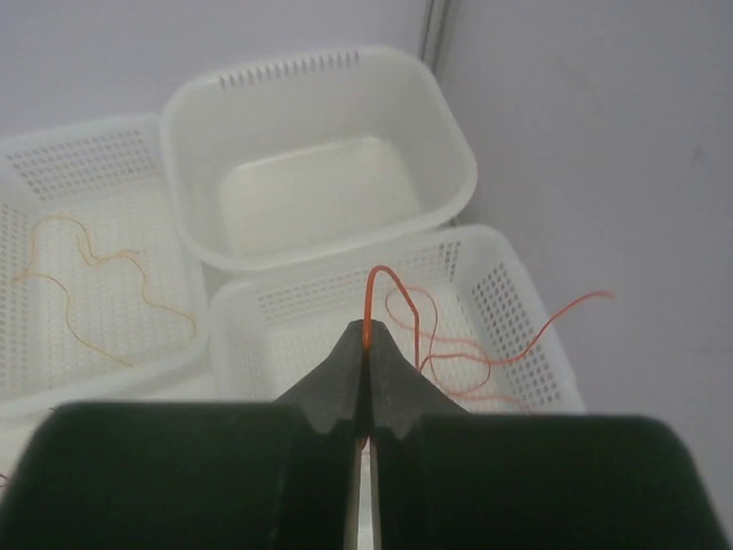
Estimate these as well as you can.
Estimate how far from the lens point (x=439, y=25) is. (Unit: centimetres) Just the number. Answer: 60.7
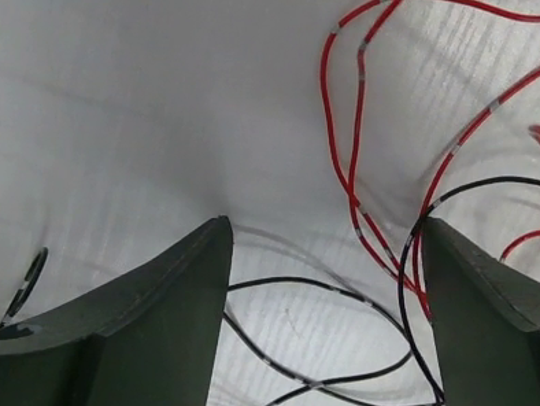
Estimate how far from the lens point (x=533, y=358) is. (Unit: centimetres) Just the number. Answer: 6.5
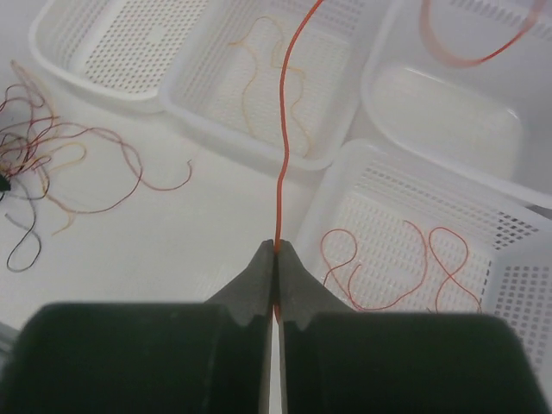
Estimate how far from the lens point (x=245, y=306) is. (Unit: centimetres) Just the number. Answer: 7.7
